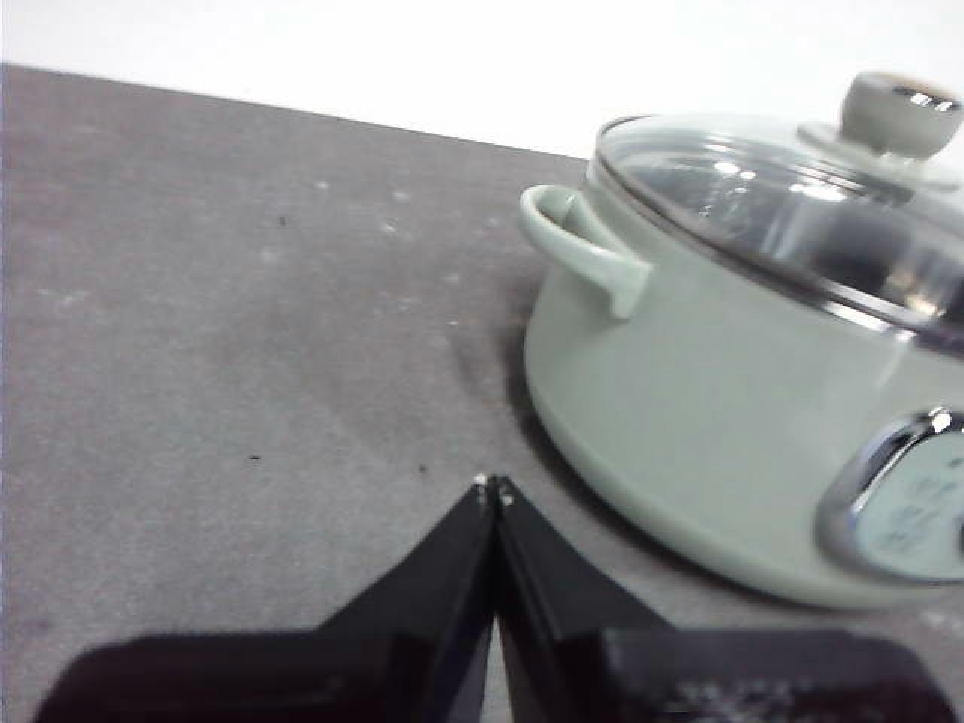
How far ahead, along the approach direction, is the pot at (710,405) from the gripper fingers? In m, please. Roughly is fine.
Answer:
About 0.11 m.
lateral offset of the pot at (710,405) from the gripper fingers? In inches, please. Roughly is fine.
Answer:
3 in right.
